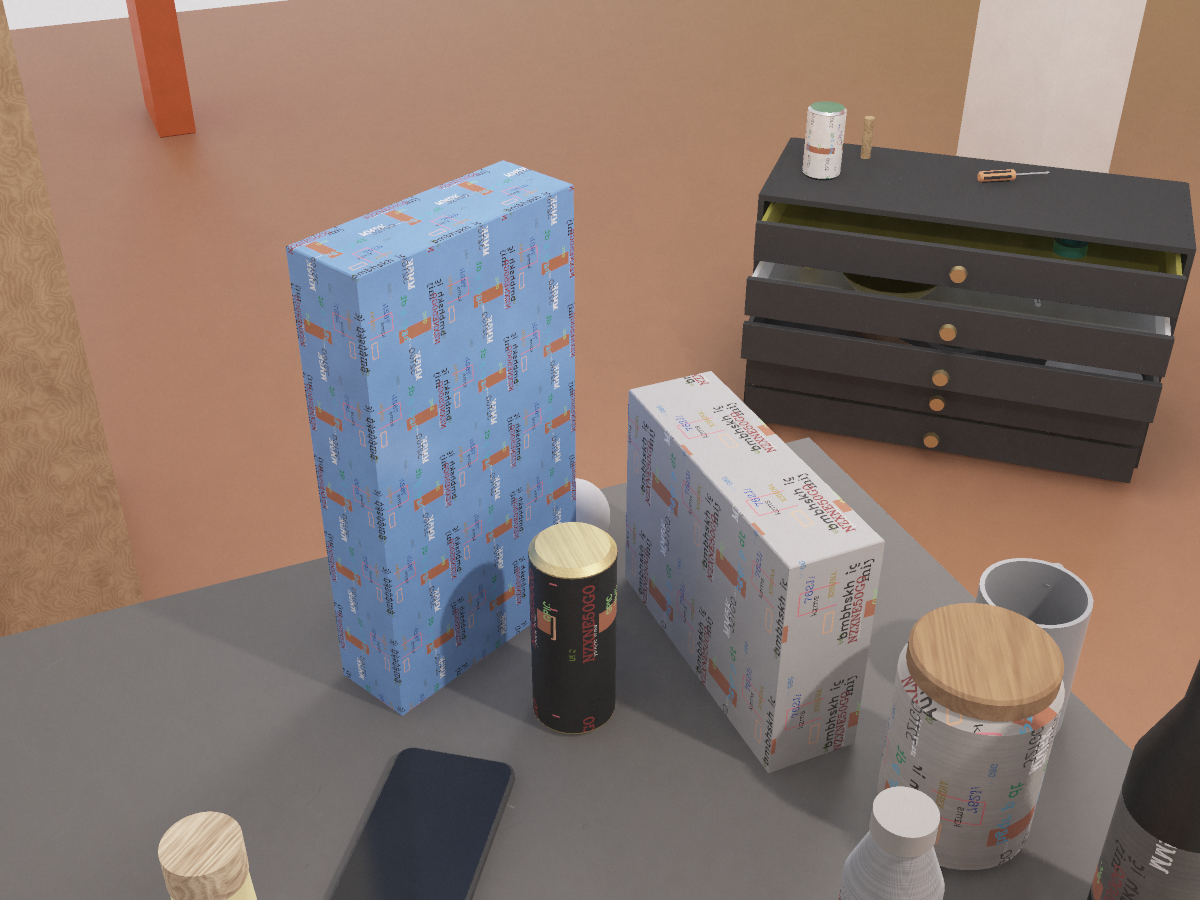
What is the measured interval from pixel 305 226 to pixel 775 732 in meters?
2.624

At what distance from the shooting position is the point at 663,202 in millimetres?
3338

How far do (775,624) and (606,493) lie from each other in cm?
32.6

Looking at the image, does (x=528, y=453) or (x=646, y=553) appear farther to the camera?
(x=646, y=553)

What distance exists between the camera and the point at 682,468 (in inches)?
33.40

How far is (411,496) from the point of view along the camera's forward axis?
31.40 inches

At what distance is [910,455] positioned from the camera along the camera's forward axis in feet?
7.891

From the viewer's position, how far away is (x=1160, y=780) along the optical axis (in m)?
0.636

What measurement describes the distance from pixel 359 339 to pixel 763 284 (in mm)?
1601

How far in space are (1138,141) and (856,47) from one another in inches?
41.37

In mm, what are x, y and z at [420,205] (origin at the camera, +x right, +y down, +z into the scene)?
(-103, -140, 777)

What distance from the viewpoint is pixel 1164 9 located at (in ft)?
15.667

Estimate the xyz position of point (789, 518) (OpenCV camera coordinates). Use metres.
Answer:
(0.109, 0.040, 0.781)

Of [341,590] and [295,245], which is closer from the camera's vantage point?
[295,245]

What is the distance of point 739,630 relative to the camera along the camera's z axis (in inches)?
32.42

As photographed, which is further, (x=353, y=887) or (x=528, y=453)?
(x=528, y=453)

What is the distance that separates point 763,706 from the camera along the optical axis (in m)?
0.816
